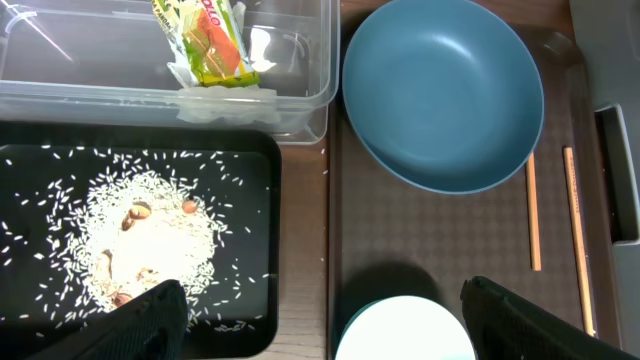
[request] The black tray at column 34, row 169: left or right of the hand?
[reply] left
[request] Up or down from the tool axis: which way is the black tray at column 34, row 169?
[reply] down
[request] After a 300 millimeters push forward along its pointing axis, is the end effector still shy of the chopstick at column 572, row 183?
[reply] no
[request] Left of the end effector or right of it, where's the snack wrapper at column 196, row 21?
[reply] left
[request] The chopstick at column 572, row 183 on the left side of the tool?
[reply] no
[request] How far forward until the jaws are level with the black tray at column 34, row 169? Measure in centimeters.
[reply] 19.5 centimeters
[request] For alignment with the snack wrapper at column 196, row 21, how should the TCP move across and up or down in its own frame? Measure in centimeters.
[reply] 9.8 centimeters left and 7.3 centimeters up
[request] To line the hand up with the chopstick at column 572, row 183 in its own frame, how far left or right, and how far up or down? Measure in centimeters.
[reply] 27.6 centimeters right and 8.7 centimeters down
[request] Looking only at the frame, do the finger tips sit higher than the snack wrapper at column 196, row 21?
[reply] no
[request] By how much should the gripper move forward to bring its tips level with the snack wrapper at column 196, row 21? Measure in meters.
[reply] 0.209 meters
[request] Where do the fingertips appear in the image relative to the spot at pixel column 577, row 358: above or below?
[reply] above
